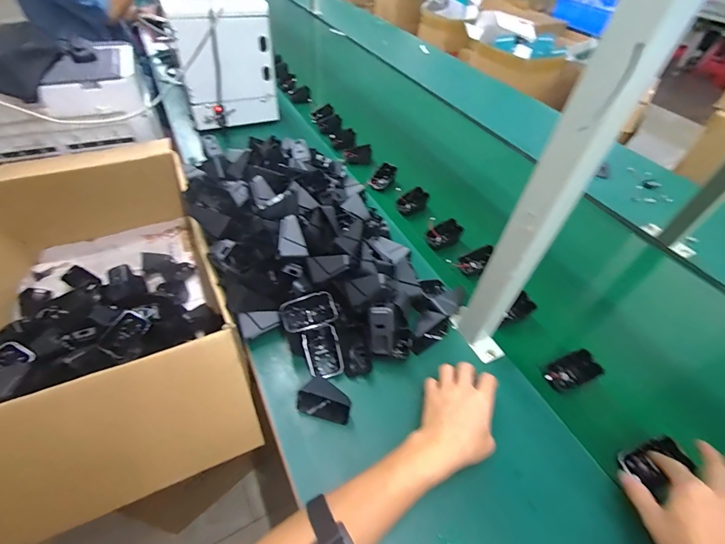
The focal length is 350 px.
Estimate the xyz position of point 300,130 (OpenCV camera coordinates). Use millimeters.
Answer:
(-180, -415, 1029)

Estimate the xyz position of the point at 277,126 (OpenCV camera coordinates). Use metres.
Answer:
(-0.245, -0.415, 1.009)

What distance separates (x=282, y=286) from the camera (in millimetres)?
563

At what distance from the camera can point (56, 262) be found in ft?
2.529

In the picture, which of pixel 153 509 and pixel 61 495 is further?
pixel 153 509

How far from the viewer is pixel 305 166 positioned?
0.732 meters

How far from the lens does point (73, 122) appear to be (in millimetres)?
813

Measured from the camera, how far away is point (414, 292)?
1.788 feet

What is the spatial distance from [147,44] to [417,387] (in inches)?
60.25

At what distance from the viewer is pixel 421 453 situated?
0.368 meters

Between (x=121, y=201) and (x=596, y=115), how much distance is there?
87.5 cm

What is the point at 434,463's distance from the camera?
14.34 inches

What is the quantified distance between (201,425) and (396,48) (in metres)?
1.851

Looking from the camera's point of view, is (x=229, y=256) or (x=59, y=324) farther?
(x=59, y=324)

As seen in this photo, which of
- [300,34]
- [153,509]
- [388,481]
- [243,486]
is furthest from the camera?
[300,34]

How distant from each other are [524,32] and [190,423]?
2.391 meters

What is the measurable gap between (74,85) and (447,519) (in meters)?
1.081

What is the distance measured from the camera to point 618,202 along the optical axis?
2.916ft

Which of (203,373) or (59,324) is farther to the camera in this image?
(59,324)

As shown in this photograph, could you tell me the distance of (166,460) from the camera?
0.456 metres

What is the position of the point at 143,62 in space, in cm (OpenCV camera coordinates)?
(-77.6, -74.1, 124.6)

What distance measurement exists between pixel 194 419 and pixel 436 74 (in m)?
1.680

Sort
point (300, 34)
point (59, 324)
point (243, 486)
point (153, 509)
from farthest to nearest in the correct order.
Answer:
point (300, 34)
point (243, 486)
point (153, 509)
point (59, 324)
